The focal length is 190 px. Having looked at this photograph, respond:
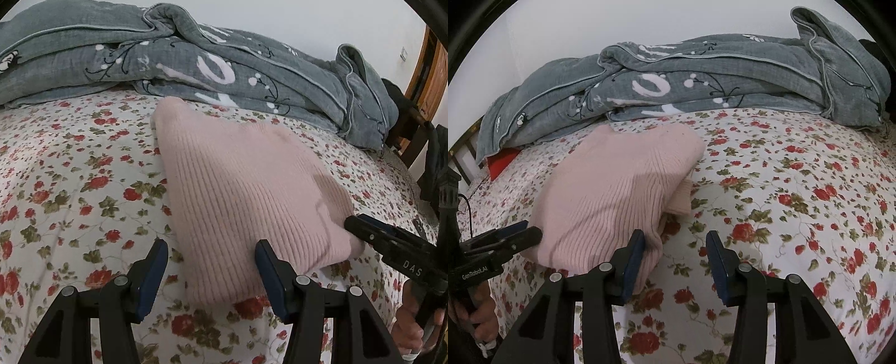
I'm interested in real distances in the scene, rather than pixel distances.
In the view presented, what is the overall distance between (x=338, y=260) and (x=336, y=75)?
664 millimetres

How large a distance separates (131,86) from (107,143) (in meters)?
0.270

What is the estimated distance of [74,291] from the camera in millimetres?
53

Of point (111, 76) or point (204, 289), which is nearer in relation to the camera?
point (204, 289)

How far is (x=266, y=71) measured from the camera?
15.65 inches

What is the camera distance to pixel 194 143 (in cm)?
19.5

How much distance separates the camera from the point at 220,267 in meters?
0.112

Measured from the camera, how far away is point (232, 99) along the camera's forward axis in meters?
0.414

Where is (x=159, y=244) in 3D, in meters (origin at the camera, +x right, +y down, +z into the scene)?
(-0.038, 0.036, 0.103)

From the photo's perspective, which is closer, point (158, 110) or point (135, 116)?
point (158, 110)

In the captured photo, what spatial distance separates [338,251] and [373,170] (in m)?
0.489

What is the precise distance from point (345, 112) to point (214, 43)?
17.42 inches

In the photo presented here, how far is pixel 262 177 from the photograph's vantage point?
17.3 centimetres

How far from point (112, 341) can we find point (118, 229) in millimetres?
121

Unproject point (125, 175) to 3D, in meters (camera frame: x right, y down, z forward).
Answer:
(-0.109, -0.009, 0.191)

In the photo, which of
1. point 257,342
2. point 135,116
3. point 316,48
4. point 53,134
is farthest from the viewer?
point 316,48

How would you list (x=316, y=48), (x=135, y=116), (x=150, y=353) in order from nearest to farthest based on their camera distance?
(x=150, y=353)
(x=135, y=116)
(x=316, y=48)

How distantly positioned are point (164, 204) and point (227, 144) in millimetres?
96

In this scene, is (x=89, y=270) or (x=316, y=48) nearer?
(x=89, y=270)

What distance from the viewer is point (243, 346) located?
98mm

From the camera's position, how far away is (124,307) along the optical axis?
2.19 inches

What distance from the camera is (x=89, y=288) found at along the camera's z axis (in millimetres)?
97

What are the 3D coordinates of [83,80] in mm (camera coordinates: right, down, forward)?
(-300, -232, 291)
